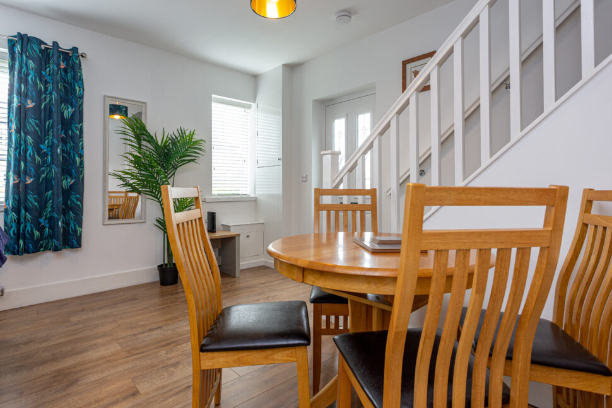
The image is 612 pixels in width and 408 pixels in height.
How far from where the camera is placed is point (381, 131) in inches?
87.5

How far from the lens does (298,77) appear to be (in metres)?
4.32

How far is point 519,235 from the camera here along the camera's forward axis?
0.75 meters

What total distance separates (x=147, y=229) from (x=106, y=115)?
4.27ft

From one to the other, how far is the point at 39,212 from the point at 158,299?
133cm

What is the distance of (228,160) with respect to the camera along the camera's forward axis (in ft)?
14.8

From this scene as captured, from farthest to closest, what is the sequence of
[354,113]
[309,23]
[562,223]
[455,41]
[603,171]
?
[354,113]
[309,23]
[455,41]
[603,171]
[562,223]

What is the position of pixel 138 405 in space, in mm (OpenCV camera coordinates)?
(-801, 966, 1543)

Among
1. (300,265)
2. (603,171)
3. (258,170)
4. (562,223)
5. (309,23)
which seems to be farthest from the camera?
(258,170)

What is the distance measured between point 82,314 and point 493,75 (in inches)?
154

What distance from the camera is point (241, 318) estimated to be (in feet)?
4.37

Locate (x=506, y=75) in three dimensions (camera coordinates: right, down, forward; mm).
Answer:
(1458, -937, 2348)

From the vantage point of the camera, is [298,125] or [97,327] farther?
[298,125]

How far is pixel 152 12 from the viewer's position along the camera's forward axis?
9.89 feet

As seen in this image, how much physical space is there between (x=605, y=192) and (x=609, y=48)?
1600 mm

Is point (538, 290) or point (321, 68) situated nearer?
point (538, 290)

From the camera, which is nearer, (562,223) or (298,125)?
(562,223)

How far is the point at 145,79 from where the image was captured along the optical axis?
3.69 meters

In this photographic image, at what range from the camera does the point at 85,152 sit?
3.29m

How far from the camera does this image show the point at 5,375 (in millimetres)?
1799

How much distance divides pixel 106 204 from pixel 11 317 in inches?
49.3

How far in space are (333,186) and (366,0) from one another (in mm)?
1709

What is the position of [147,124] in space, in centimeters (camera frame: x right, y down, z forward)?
(-182, -91, 371)
